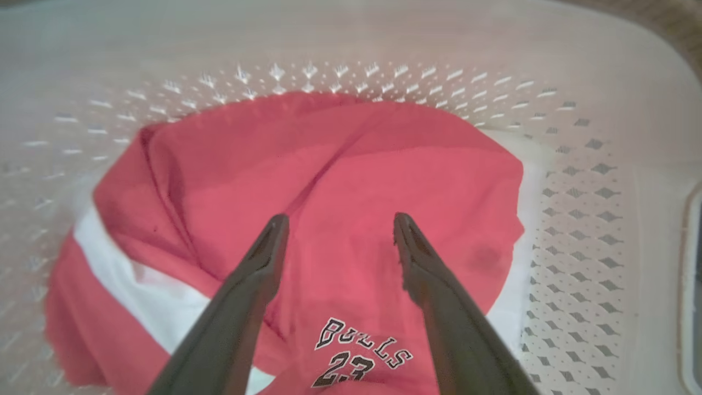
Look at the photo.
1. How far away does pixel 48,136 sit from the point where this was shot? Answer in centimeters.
18.8 cm
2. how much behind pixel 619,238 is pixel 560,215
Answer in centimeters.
2.7 cm
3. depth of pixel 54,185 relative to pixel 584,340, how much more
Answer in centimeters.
3.7 cm
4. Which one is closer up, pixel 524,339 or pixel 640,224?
pixel 640,224
